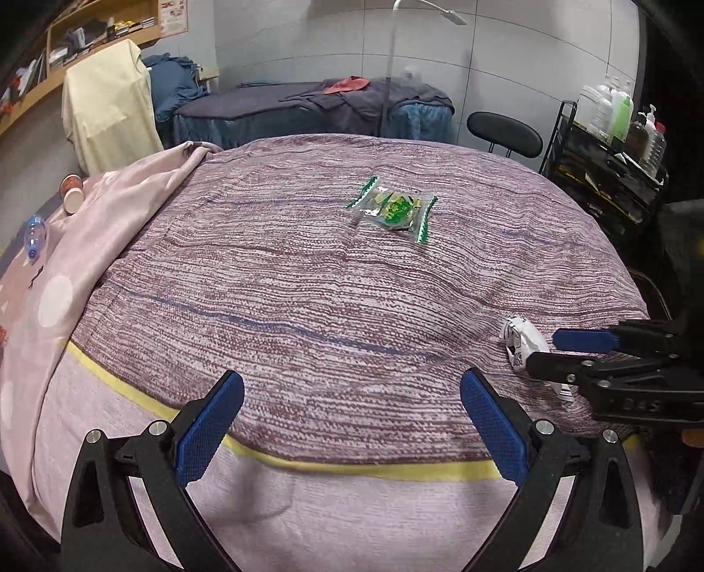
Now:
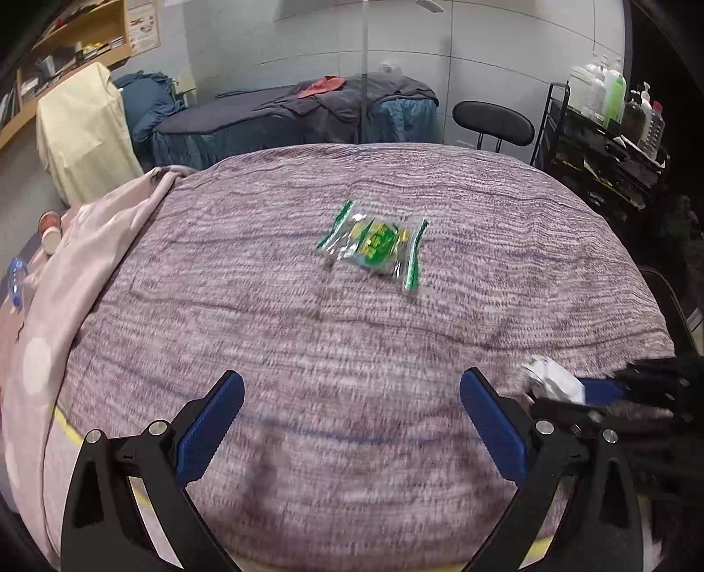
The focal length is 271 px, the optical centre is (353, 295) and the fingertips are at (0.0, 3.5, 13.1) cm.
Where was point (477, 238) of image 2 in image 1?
[477, 217]
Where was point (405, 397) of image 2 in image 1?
[415, 319]
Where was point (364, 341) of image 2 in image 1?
[383, 276]
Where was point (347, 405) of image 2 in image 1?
[368, 320]
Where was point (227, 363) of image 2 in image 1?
[262, 291]
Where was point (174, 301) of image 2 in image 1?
[211, 245]
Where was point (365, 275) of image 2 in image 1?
[385, 232]
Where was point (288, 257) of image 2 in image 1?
[319, 216]
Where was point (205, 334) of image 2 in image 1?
[242, 270]
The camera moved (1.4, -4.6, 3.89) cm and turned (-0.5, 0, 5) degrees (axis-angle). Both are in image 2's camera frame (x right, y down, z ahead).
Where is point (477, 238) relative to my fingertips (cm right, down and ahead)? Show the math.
Same point in image 1: (477, 217)
Lens distortion: too large to triangulate
Depth ≈ 21.7 cm
Right of the camera ≈ 10.9 cm
Down from the camera ≈ -5.0 cm
Offset = (right, down, depth) - fingertips = (10.9, -5.0, 21.7) - (0.0, 3.5, 13.1) = (10.9, -8.5, 8.6) cm
Between the fingers? no
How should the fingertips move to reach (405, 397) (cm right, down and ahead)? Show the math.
Same point in image 1: (415, 319)
Lens distortion: small
With the camera's turn undone = (415, 319) rotated by (0.5, 0, -5) degrees = (417, 311)
Disparity in y = 311 - 397 = -86 px
Pixels from centre = 311 - 295 = 16 px
Depth = (focal length * move down - pixels from centre * move ahead) / disparity = (271 * (-4.6) - 16 * 3.89) / (-86) = (-1246.6 - 62.24) / (-86) = -1308.84 / (-86) = 15.2 cm
Right of the camera ≈ 3.1 cm
Down from the camera ≈ 6.1 cm
Offset = (right, down, depth) - fingertips = (3.1, 6.1, 15.2) - (0.0, 3.5, 13.1) = (3.1, 2.6, 2.1) cm
Between the fingers? no
